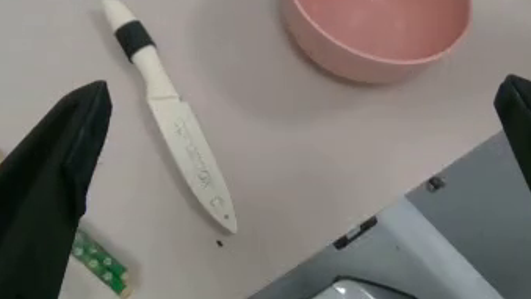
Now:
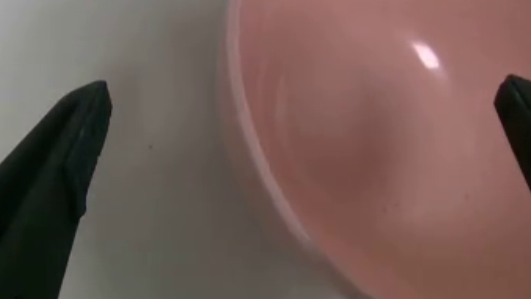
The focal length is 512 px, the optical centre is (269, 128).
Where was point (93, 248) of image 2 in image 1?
[244, 87]
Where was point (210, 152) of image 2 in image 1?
[289, 52]
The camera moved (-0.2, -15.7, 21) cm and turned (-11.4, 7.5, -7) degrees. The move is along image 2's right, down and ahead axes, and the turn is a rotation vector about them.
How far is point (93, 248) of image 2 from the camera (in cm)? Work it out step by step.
Same point in image 1: (244, 87)
Lens distortion: small
With the camera's turn undone = (244, 87) rotated by (11.4, -7.5, 7) degrees = (186, -27)
Shift in y = -27 - 248 = -275 px
Pixels from centre = -27 - 128 = -155 px
Depth = (focal length * move down - pixels from centre * move ahead) / shift = (512 * (-15.7) - (-155) * 21) / (-275) = (-8038.4 - (-3255)) / (-275) = -4783.4 / (-275) = 17.4 cm
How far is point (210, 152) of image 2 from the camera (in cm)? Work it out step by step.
Same point in image 1: (289, 52)
Lens distortion: small
With the camera's turn undone = (289, 52) rotated by (11.4, -7.5, 7) degrees = (237, -58)
Shift in y = -58 - 152 = -210 px
Pixels from centre = -58 - 128 = -186 px
Depth = (focal length * move down - pixels from centre * move ahead) / shift = (512 * (-15.7) - (-186) * 21) / (-210) = (-8038.4 - (-3906)) / (-210) = -4132.4 / (-210) = 19.7 cm
